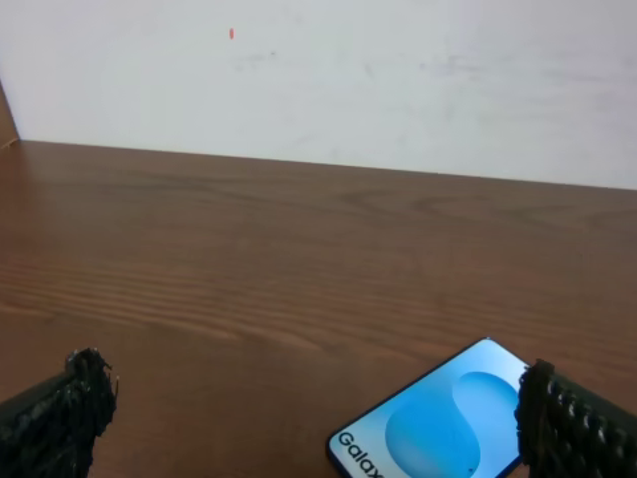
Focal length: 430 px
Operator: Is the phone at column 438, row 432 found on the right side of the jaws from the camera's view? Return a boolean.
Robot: True
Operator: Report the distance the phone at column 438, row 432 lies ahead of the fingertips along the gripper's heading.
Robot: 115 mm along the approach axis.
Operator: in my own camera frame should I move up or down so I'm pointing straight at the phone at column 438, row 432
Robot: That's a move down.
